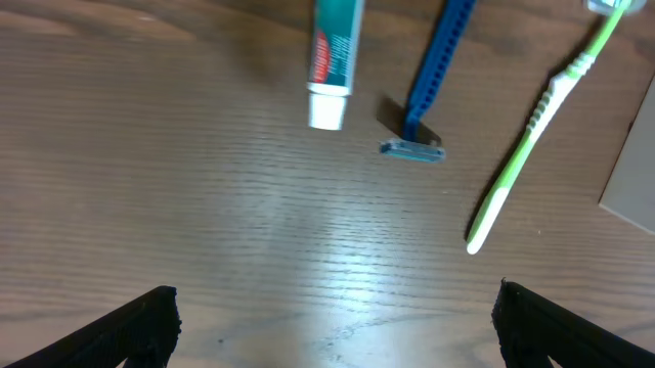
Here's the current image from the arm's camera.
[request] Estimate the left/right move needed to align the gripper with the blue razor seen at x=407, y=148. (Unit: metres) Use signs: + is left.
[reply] -0.042
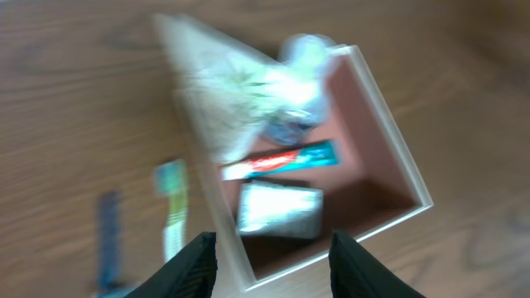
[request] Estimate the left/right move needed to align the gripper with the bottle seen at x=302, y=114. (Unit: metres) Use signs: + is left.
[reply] -0.033
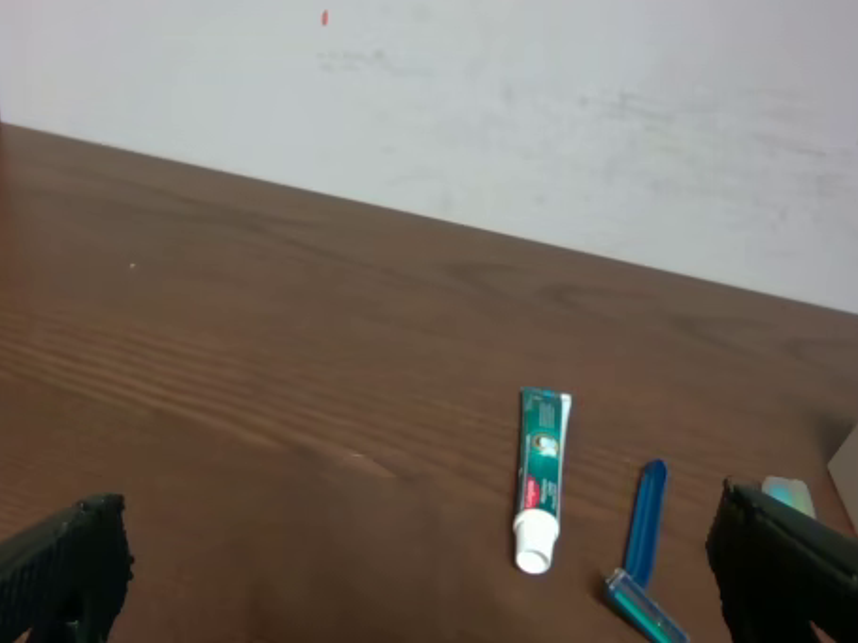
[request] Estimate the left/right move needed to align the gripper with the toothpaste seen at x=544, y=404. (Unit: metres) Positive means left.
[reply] -0.082
